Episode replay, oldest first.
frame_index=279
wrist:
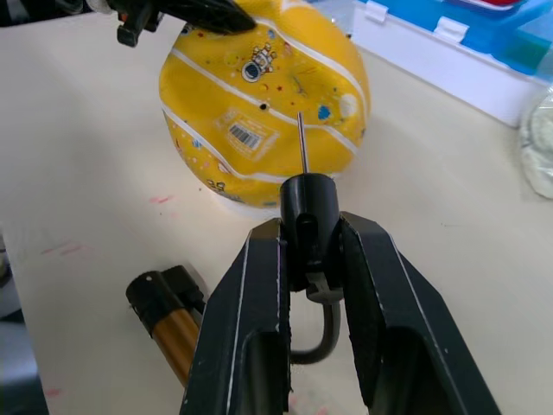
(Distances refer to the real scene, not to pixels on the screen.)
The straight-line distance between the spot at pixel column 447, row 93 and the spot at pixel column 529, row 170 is 16 cm.
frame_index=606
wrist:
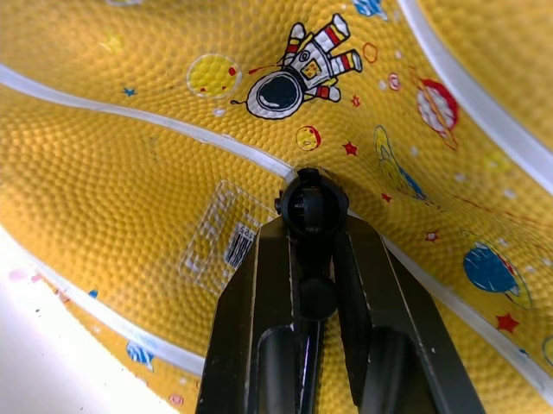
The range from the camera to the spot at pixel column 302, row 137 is 10 cm.
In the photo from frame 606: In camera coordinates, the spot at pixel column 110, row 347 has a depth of 9 cm.
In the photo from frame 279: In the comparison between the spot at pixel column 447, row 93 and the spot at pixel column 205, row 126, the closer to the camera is the spot at pixel column 205, row 126.
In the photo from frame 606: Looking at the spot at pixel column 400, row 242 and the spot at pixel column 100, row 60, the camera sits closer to the spot at pixel column 100, row 60.
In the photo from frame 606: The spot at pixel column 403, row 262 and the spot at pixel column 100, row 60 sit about 9 cm from each other.
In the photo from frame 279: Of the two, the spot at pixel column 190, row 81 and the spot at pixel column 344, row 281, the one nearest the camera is the spot at pixel column 344, row 281.
